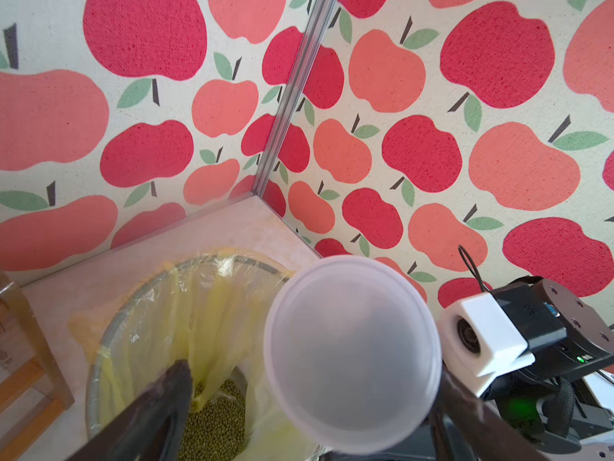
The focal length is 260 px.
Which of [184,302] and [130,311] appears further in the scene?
[184,302]

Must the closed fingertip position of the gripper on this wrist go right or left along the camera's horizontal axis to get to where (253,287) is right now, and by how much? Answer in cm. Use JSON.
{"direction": "left", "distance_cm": 6.9}

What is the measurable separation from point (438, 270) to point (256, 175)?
622 mm

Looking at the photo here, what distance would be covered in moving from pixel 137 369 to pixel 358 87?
0.659m

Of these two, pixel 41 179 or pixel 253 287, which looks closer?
pixel 253 287

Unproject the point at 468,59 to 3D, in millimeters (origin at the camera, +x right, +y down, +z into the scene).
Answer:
(316, -312, 495)

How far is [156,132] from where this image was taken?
49.4 cm

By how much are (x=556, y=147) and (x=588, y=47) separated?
147 mm

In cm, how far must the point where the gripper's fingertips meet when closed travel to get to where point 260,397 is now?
32.3

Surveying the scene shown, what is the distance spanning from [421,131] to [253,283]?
501mm

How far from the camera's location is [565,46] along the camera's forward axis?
42.2 centimetres

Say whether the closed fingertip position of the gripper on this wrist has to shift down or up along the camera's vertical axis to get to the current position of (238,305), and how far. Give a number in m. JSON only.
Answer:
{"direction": "down", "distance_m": 0.042}

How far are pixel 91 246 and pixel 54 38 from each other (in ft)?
1.174

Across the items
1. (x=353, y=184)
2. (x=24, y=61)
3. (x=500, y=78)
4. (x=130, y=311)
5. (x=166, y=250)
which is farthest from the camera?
(x=353, y=184)

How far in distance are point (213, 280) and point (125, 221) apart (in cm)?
38.1

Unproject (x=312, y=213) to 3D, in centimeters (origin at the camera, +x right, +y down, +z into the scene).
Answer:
(1.9, -5.4, 84.2)

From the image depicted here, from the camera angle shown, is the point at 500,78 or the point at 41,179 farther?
the point at 500,78

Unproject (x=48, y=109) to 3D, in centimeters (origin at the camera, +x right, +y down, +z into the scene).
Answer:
(-35.1, -15.4, 34.7)

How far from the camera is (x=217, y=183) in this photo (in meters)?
0.738

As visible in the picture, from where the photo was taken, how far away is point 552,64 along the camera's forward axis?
1.432 ft

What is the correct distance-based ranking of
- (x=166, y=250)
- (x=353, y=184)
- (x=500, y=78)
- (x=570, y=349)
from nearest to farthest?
(x=570, y=349)
(x=500, y=78)
(x=166, y=250)
(x=353, y=184)

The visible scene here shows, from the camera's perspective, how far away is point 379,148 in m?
0.651

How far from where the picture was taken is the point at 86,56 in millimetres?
345

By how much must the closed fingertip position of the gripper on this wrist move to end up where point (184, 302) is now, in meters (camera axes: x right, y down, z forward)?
(-0.145, 0.030, 0.208)

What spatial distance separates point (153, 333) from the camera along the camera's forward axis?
0.896 feet

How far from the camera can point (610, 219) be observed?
0.470 metres

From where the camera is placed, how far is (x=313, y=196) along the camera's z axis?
818mm
